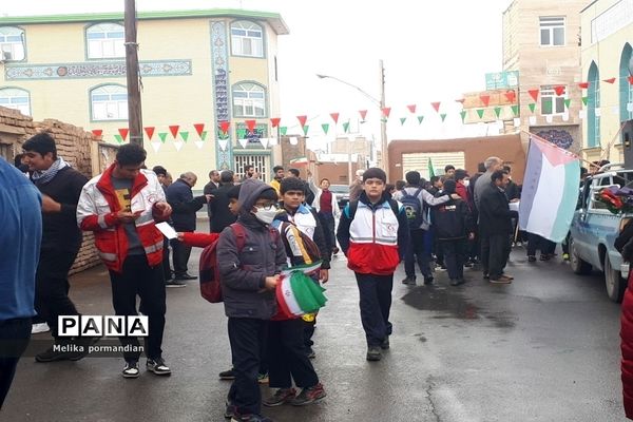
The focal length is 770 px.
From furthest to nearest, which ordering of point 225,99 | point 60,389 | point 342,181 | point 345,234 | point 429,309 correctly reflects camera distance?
point 342,181, point 225,99, point 429,309, point 345,234, point 60,389

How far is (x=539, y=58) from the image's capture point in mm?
37719

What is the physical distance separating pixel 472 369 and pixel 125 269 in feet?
9.98

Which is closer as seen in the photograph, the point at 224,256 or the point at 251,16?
the point at 224,256

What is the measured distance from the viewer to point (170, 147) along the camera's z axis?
37.7m

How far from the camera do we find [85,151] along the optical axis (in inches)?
574

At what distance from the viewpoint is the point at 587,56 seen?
29422mm

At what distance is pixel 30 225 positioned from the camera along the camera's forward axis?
3.43 m

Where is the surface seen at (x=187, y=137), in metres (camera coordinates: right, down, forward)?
(-5.90, -3.34, 35.00)

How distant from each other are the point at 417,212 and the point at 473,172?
18385 millimetres

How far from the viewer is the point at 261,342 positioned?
17.7ft

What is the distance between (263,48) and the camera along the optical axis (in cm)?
3800

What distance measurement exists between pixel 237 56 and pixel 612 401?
3346 cm

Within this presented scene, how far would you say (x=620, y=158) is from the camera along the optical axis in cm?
2555

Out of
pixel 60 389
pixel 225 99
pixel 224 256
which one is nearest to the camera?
pixel 224 256

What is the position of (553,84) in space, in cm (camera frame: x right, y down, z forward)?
(1166, -621, 3778)

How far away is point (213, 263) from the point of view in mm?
5352

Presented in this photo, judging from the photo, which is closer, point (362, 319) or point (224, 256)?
point (224, 256)

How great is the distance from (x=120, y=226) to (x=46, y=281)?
1.08 m

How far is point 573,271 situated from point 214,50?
2738 cm

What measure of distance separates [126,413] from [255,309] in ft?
4.34

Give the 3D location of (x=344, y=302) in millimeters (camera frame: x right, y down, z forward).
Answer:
(381, 1244, 10461)

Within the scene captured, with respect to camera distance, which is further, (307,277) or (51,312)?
(51,312)
